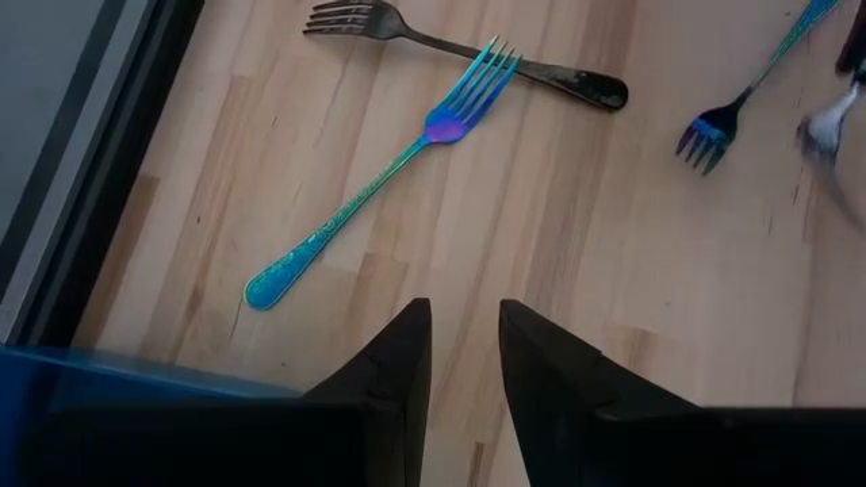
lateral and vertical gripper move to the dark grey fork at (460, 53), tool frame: right by 4mm, up by 76mm
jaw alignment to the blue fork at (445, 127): left by 5mm, up by 34mm
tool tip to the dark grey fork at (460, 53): 207mm
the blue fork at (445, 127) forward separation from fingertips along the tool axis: 168mm
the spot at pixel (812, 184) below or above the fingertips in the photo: above
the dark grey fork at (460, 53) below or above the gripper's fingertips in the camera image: above
